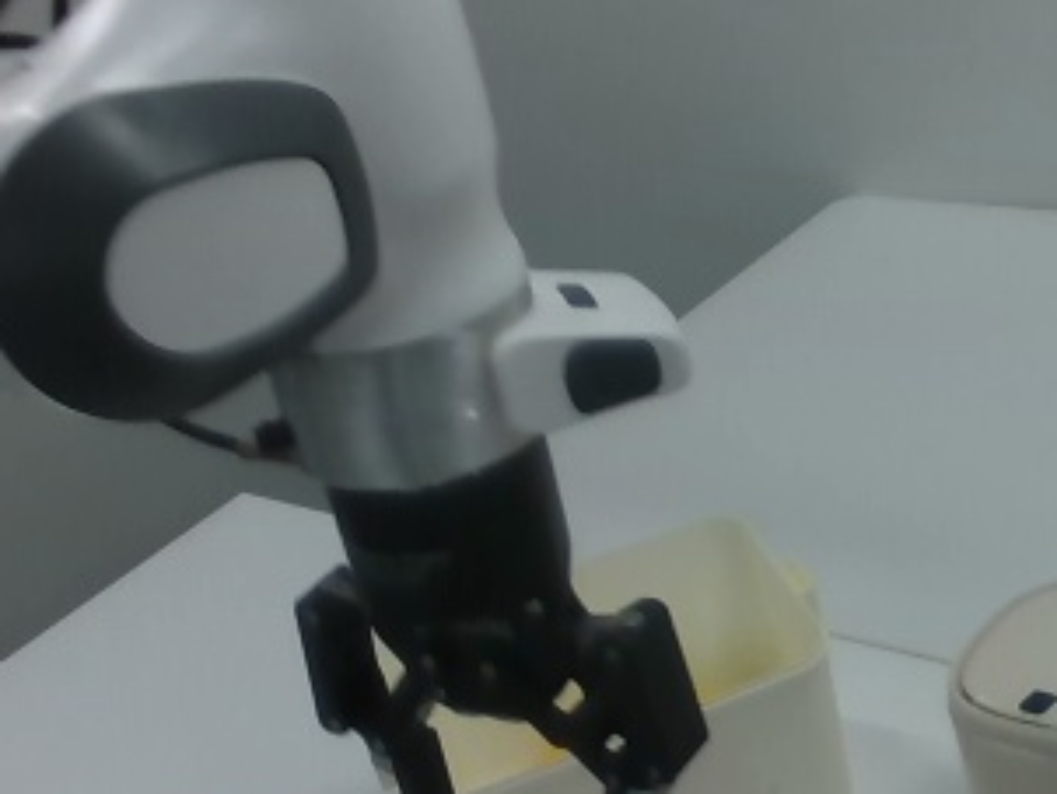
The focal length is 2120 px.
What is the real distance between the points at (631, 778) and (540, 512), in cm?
10.0
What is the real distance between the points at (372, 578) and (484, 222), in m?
0.12
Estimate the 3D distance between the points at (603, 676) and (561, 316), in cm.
12.1
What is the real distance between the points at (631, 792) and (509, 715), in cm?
5.0
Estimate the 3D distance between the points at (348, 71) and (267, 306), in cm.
7.2
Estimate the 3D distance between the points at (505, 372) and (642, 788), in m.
0.16
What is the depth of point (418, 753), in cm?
78.6
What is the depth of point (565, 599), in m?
0.71
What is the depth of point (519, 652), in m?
0.72
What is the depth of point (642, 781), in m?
0.73
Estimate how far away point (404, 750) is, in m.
0.78
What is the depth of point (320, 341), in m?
0.64
